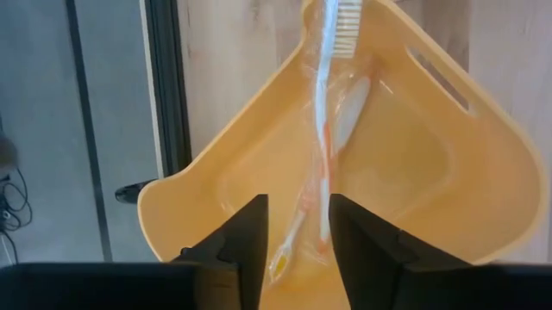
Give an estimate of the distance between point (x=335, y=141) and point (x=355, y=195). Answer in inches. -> 1.7
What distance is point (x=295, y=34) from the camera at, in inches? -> 8.5
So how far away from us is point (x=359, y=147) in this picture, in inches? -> 8.1
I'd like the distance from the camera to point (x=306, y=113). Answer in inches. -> 8.4
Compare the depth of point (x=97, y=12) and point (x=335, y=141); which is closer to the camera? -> point (x=335, y=141)
